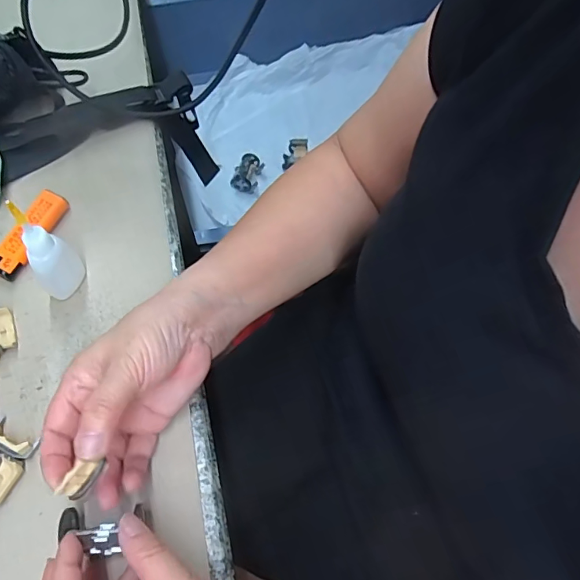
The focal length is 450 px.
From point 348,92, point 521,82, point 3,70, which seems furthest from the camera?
point 348,92

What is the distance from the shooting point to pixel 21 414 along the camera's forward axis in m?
0.28

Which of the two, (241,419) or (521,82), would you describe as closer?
(521,82)

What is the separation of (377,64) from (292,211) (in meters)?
0.57

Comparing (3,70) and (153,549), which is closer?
(153,549)

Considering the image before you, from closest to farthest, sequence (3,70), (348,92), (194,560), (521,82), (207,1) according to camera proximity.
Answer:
1. (521,82)
2. (194,560)
3. (3,70)
4. (207,1)
5. (348,92)

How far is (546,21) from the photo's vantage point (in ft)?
0.66

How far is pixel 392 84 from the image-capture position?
329 mm

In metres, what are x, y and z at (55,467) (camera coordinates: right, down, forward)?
(-0.133, 0.101, 0.227)

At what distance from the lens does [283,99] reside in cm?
79.7

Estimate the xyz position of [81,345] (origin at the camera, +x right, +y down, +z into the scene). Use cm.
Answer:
(-15.6, 4.2, 31.2)

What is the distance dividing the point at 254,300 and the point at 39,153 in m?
0.23

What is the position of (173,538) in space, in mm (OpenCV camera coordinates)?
(-75, 158, 261)

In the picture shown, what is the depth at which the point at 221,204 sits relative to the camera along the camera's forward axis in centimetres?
68.6

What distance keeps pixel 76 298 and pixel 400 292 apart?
0.754ft

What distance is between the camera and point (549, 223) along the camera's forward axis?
0.19 m

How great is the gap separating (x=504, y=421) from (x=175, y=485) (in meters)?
0.19

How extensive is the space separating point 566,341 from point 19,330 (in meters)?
0.33

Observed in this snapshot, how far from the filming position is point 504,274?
0.21 metres

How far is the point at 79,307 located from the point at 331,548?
0.31m

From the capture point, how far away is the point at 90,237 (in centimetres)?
35.6

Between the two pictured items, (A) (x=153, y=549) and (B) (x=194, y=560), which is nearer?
(A) (x=153, y=549)

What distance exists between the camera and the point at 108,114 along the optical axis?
395 millimetres
